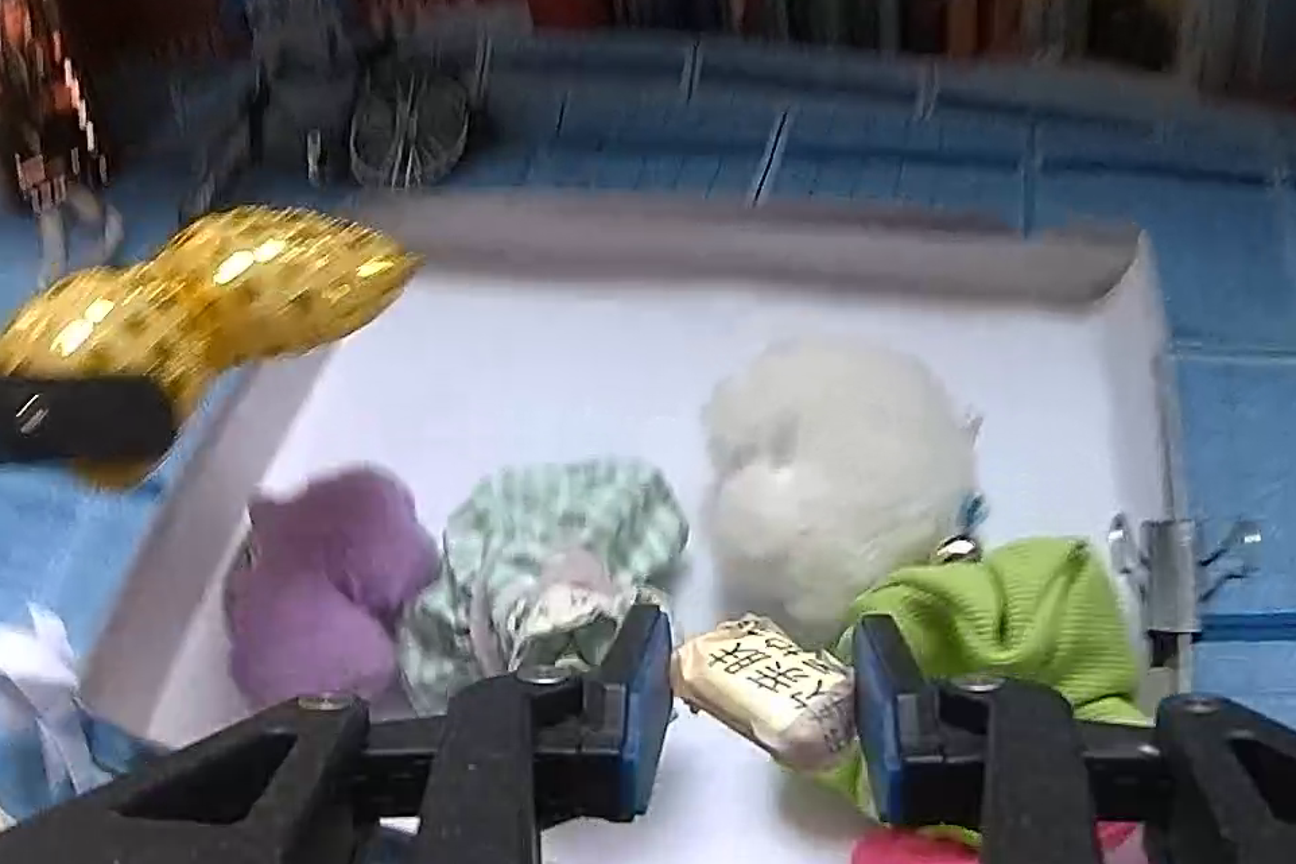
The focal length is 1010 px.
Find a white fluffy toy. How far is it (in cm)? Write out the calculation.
Position in the image: (839, 464)
Endpoints: (714, 563), (938, 377)
Apparent size = √((938 − 714)² + (563 − 377)²) = 291 px
True size ≈ 8.1 cm
Depth = focal length × true size / apparent size = 1010 × 8.1 / 291 = 28.1 cm
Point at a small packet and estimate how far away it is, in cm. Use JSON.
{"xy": [772, 700], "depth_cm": 13.0}
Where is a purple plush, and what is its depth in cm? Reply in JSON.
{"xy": [328, 599], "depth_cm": 25.6}
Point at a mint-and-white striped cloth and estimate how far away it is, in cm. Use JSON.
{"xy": [557, 565], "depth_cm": 23.7}
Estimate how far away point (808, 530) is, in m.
0.255
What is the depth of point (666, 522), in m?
0.272
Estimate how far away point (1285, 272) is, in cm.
34.9
